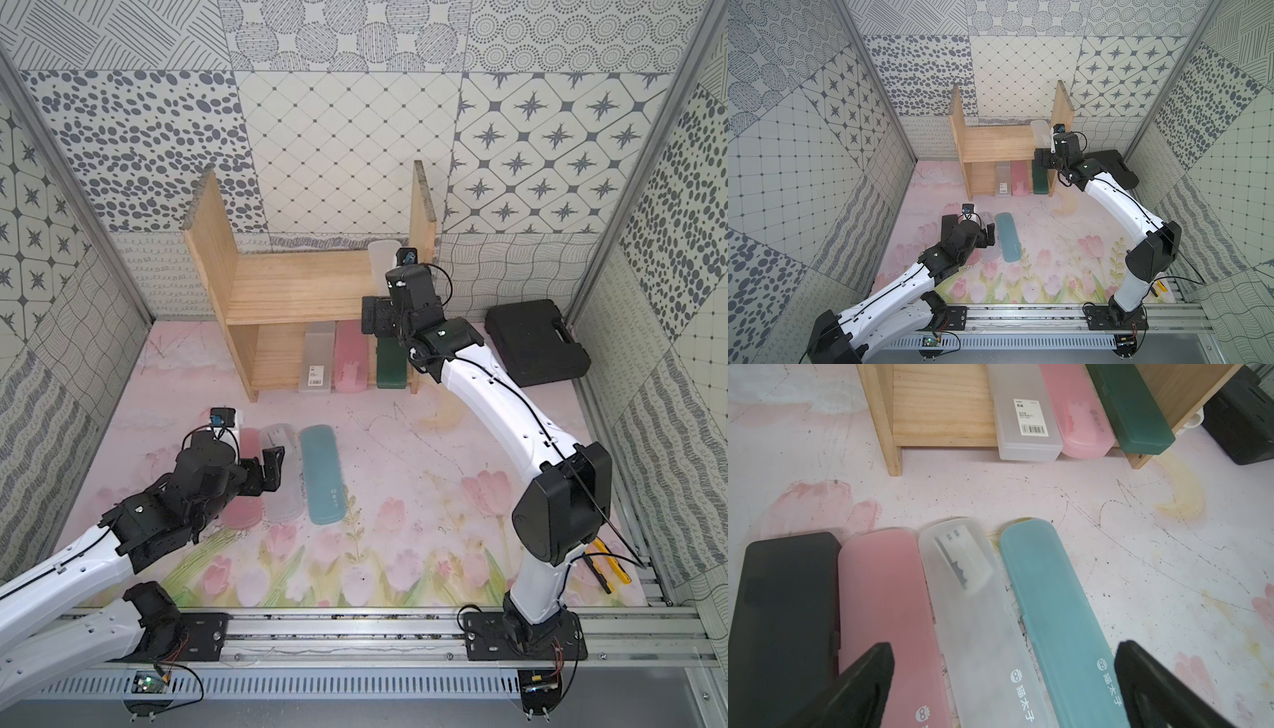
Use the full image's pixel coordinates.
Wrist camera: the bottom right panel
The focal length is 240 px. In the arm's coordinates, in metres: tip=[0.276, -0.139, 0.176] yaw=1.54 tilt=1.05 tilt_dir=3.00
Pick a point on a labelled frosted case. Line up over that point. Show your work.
Labelled frosted case: pixel (1022, 398)
Where the gripper would land: (973, 670)
Offset right in the image ≈ 0.032 m
Offset up in the image ≈ 0.260 m
Image right, in the arm's axes = (cos(yaw), sin(yaw)) = (cos(1.54), sin(1.54)) = (0.031, 1.000)
Image up, in the arm's axes = (-sin(yaw), cos(yaw)) = (-1.000, 0.031)
Move = offset right × image right + offset up × image up = 0.032 × (0.031, 1.000) + 0.260 × (-1.000, 0.031) = (-0.259, 0.040) m
New position = tip + move = (0.276, -0.139) + (-0.259, 0.040) = (0.017, -0.099) m
Length of the move = √((-0.259)² + 0.040²) = 0.262 m
Lined up before the move (within 0.02 m)? 0.262 ≥ 0.02, so no
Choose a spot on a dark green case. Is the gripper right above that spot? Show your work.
Dark green case: pixel (1128, 402)
Where the gripper would land: (973, 670)
Offset right in the image ≈ 0.190 m
Offset up in the image ≈ 0.305 m
Image right, in the arm's axes = (cos(yaw), sin(yaw)) = (cos(1.54), sin(1.54)) = (0.031, 1.000)
Image up, in the arm's axes = (-sin(yaw), cos(yaw)) = (-1.000, 0.031)
Move = offset right × image right + offset up × image up = 0.190 × (0.031, 1.000) + 0.305 × (-1.000, 0.031) = (-0.299, 0.199) m
New position = tip + move = (0.276, -0.139) + (-0.299, 0.199) = (-0.023, 0.060) m
Length of the move = √((-0.299)² + 0.199²) = 0.359 m
Lined up (within 0.02 m)? 0.359 ≥ 0.02, so no
